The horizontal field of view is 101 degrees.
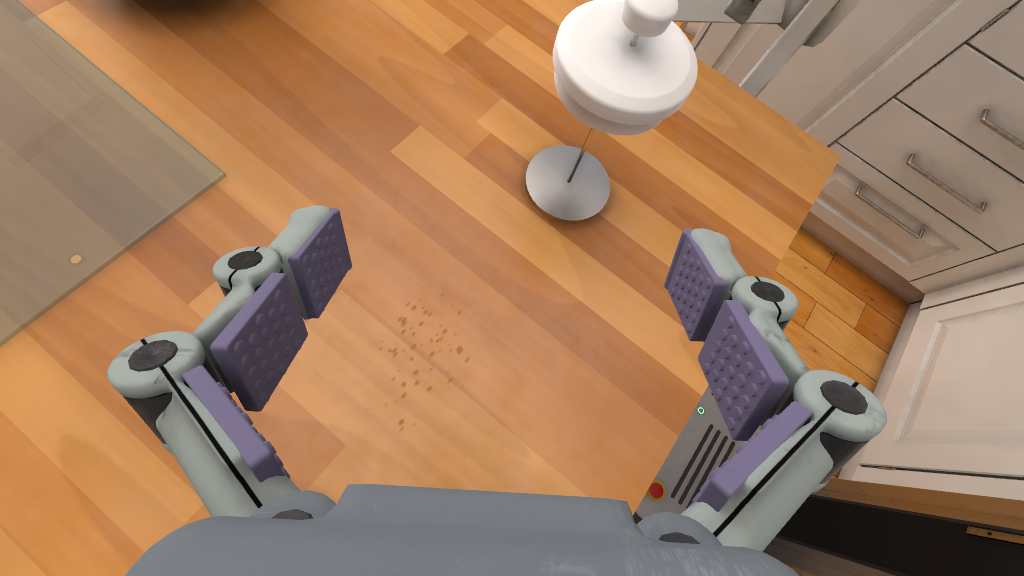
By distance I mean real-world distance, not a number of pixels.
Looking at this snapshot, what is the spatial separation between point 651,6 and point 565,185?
0.19 meters

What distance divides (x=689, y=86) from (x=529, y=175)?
0.581ft

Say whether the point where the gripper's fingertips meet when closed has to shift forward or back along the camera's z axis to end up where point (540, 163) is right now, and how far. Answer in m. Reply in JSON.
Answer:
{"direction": "forward", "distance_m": 0.290}

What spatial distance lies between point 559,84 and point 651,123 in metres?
0.07

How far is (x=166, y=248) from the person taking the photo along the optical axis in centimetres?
36.1

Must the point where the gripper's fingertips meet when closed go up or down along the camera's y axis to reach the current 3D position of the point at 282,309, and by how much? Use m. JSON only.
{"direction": "down", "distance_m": 0.019}

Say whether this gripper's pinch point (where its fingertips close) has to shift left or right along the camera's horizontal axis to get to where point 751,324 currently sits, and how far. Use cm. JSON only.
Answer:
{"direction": "right", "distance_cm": 5.6}

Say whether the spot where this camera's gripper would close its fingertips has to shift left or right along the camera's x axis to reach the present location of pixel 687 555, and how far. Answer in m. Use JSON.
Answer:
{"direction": "right", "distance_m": 0.020}

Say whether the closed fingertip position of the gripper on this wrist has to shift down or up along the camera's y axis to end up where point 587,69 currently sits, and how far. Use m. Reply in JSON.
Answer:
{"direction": "up", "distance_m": 0.123}

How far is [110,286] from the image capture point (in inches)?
13.60

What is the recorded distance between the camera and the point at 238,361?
0.294 ft

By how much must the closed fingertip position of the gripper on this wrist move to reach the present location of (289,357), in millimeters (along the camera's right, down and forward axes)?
(-57, 32, -30)

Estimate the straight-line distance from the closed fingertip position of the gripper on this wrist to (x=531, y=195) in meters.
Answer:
0.29

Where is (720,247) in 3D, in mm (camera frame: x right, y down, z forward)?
(60, -12, 122)

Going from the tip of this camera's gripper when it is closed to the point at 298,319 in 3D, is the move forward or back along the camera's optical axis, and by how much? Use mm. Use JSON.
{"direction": "back", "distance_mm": 27}

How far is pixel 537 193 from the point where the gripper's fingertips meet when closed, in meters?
0.29

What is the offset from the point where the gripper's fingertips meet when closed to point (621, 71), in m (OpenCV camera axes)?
(0.070, -0.123, 0.130)

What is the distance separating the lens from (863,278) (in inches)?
62.22

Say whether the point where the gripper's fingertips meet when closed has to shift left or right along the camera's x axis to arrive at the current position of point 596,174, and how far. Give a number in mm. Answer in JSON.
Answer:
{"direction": "right", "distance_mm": 87}

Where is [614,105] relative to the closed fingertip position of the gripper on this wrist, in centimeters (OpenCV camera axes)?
(6.5, -10.0, 12.6)
